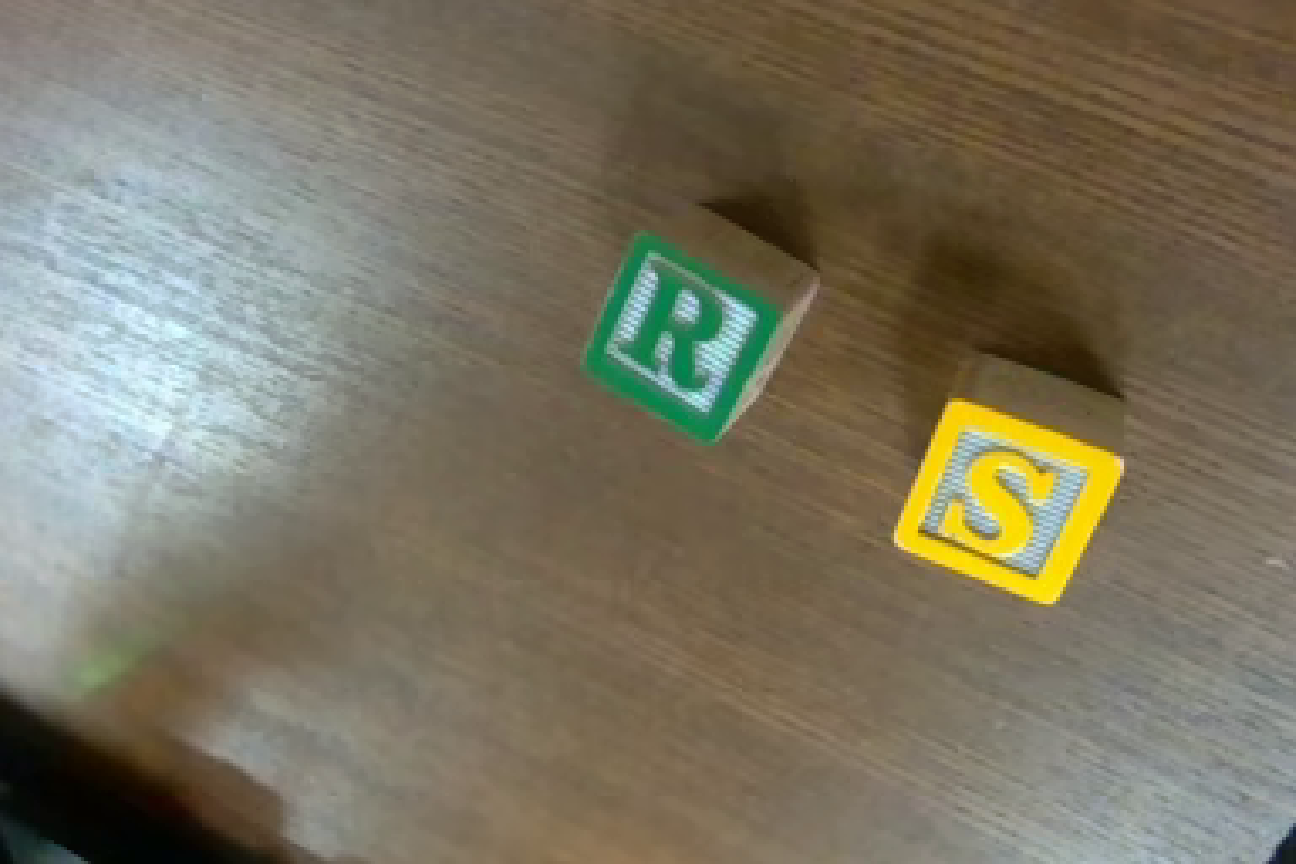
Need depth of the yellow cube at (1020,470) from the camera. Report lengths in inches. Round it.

I'd estimate 7 in.

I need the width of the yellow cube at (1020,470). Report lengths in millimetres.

30 mm

